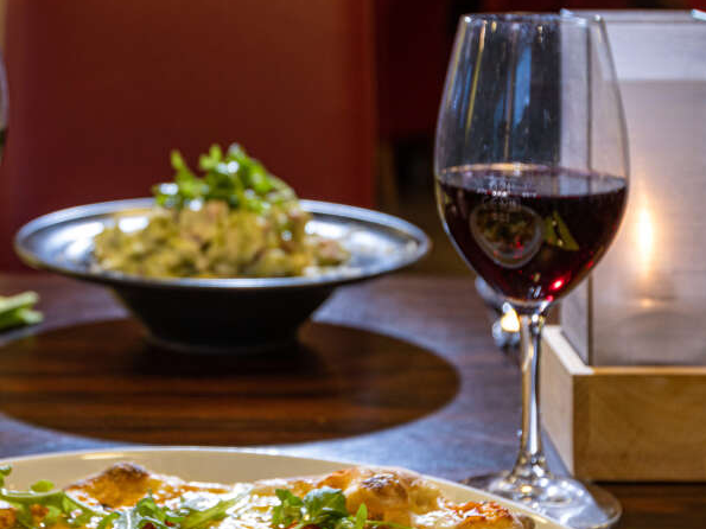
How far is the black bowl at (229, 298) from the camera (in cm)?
114.5
